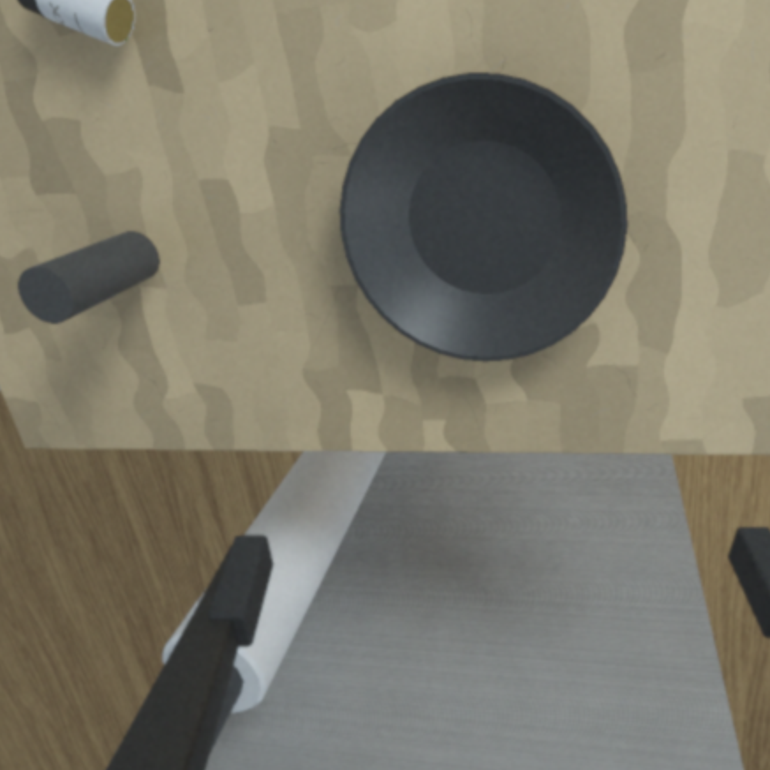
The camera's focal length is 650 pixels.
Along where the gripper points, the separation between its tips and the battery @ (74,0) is 11.1 in.
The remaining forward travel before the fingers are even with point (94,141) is 11.8 in.
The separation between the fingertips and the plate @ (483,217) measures 9.8 in.
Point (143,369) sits 17.5 in from the camera.
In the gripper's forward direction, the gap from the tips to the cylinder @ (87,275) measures 8.9 in.
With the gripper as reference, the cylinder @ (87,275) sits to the left.
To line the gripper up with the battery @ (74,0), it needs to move 7.7 in left.
